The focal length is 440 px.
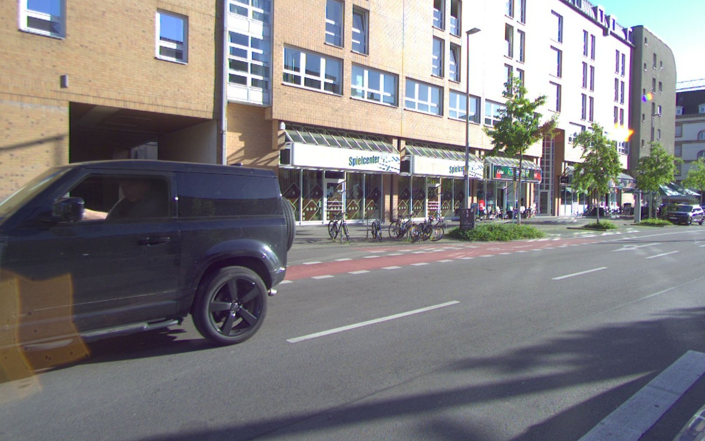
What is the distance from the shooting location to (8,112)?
1311cm

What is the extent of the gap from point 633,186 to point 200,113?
40.3 m

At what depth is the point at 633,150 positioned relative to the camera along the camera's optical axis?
4627 centimetres

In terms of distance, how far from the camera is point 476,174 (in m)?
27.4

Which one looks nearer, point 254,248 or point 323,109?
point 254,248

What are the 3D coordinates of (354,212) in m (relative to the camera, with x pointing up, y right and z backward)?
(0.42, 0.14, -23.05)

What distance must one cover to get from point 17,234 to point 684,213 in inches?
1645

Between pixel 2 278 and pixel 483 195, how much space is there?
2957cm

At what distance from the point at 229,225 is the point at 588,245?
14.4m

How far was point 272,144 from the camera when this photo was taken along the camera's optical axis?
19463 mm

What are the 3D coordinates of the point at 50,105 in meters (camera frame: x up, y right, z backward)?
(3.49, -9.53, -13.75)

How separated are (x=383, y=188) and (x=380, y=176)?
2.22 ft

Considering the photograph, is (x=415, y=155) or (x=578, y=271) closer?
(x=578, y=271)

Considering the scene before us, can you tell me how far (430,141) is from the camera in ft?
87.3

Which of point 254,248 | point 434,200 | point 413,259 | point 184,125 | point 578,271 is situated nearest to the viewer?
point 254,248

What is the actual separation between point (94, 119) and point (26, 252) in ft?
57.1

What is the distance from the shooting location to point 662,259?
1160 cm

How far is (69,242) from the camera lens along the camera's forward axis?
3752mm

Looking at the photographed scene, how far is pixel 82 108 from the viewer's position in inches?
634

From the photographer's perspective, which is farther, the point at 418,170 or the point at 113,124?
the point at 418,170

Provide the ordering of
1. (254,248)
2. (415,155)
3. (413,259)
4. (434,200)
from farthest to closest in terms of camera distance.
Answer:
(434,200) > (415,155) > (413,259) > (254,248)

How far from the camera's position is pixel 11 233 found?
141 inches

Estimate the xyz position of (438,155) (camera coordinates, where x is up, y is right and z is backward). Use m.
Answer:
(3.68, 5.07, -25.28)
